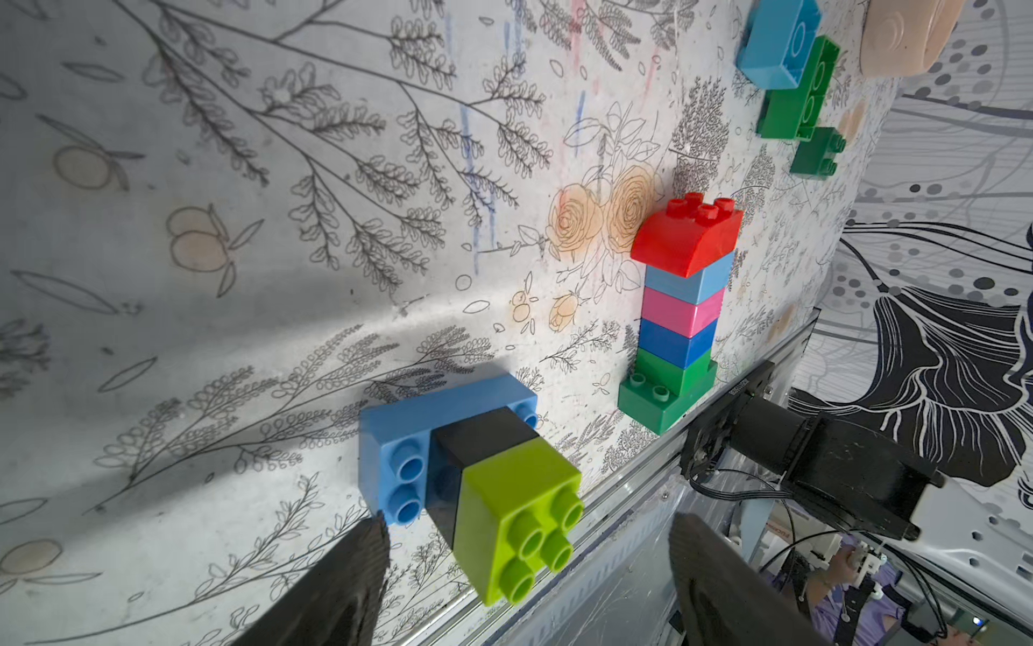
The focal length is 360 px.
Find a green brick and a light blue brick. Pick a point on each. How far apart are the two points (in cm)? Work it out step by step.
Green brick: at (518, 514), depth ≈ 9.5 cm
Light blue brick: at (783, 21), depth ≈ 17.3 cm
Difference across the image ≈ 22.1 cm
Depth difference = 17.3 − 9.5 = 7.8 cm
Straight-line distance = √(difference across the image² + depth difference²) = √(22.1² + 7.8²) = 23.4 cm
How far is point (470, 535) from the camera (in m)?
0.103
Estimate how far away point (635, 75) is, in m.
0.147
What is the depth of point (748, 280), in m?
0.315
